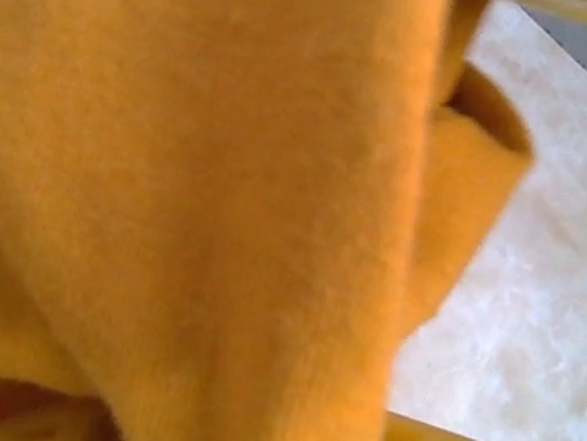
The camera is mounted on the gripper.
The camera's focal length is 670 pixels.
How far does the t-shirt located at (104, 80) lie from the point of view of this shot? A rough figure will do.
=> 57 millimeters
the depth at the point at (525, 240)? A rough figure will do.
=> 351 millimeters
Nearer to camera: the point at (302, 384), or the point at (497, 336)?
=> the point at (302, 384)
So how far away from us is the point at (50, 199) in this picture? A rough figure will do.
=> 58 millimeters
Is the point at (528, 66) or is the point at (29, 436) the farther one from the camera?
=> the point at (528, 66)
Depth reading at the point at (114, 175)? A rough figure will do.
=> 58 millimeters
